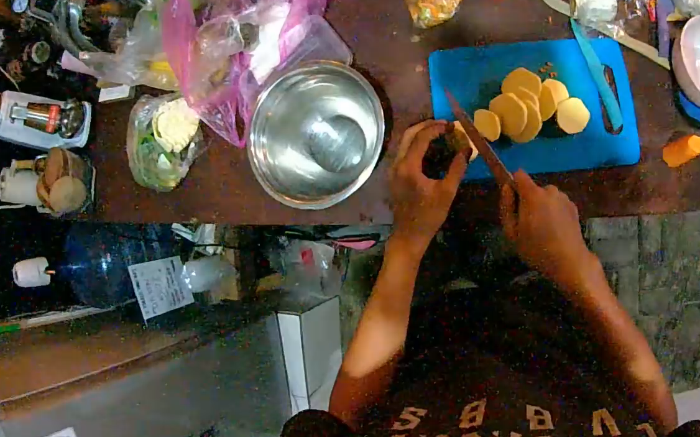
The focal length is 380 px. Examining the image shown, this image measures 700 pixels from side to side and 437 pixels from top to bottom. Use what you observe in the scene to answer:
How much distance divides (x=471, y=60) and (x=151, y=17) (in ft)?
1.93

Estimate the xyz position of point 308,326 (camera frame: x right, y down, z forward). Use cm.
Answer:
(-14.5, 36.1, 125.0)

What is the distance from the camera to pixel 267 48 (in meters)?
0.57

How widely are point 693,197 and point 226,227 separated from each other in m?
1.13

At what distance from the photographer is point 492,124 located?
0.47m

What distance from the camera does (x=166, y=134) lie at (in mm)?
607

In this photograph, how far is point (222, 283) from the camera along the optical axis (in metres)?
1.17

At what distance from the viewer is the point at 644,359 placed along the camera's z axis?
0.36 metres

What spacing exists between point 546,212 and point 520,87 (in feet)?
0.56

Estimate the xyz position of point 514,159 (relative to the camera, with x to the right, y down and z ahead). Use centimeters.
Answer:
(22.2, -7.9, 48.1)

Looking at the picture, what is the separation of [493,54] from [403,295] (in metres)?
0.35

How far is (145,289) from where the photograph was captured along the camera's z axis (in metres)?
0.95

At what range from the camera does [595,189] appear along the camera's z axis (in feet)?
1.43

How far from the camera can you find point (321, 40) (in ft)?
1.83

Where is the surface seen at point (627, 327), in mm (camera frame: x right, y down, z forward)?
(338, 146, 372)

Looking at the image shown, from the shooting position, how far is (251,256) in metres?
1.19
